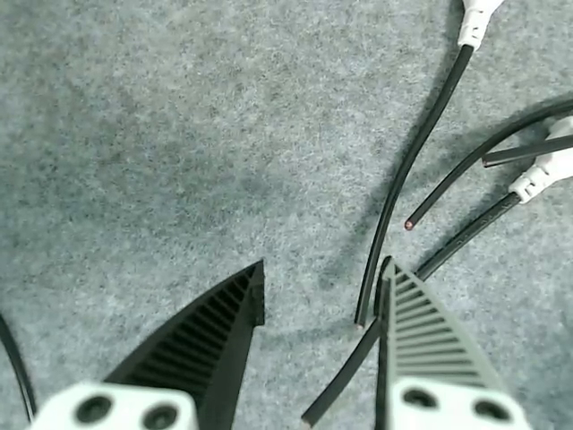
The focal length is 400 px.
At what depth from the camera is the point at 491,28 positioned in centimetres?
17.8

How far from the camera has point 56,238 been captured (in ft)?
0.535

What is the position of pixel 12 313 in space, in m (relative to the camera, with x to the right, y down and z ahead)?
(-0.108, 0.039, 0.160)

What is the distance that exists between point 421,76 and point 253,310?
0.406 feet

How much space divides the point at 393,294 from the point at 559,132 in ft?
0.401

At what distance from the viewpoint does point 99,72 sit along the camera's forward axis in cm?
16.9

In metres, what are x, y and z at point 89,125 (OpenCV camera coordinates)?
(-0.081, -0.037, 0.167)

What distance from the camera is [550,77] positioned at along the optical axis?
177 millimetres

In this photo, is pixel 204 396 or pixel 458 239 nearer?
pixel 204 396

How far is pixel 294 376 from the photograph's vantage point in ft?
0.532

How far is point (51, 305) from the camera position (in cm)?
16.1

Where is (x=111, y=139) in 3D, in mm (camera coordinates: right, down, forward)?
(-72, -31, 167)

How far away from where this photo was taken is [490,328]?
0.167 meters

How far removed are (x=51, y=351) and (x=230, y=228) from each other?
0.085 metres

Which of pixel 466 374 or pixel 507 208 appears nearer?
pixel 466 374

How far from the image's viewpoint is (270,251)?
16.6 cm

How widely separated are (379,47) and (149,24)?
98 millimetres

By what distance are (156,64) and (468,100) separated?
0.134m

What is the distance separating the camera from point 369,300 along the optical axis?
0.534 ft

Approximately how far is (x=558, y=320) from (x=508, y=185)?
0.059 metres

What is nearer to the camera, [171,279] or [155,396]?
[155,396]
